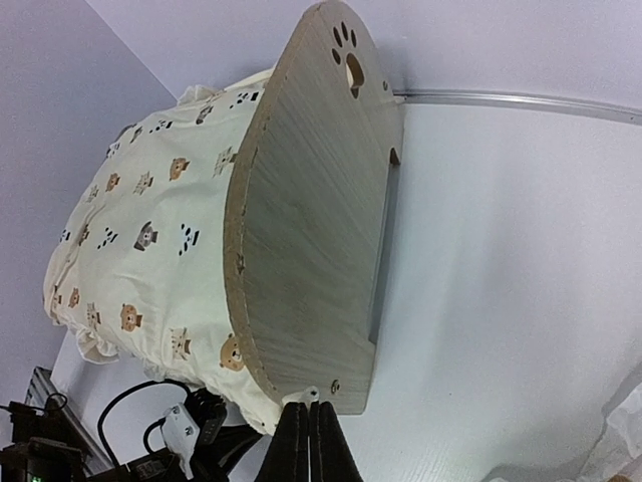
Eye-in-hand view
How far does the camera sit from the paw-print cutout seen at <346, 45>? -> 27.6 centimeters
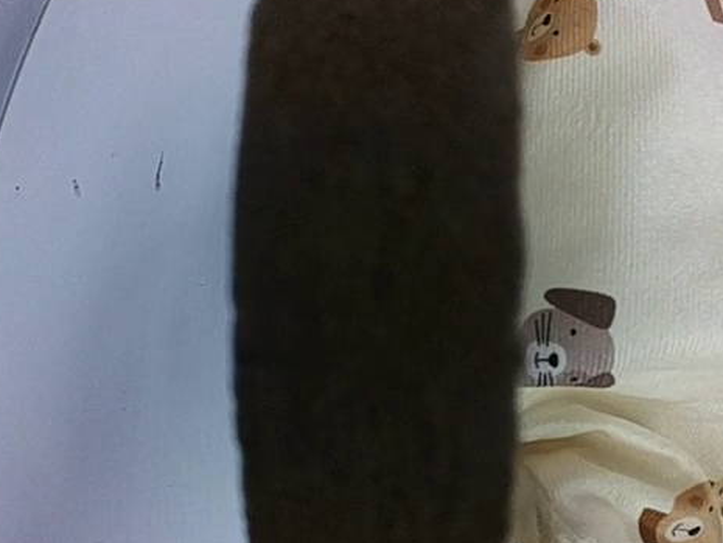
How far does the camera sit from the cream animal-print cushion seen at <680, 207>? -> 17.0 centimeters
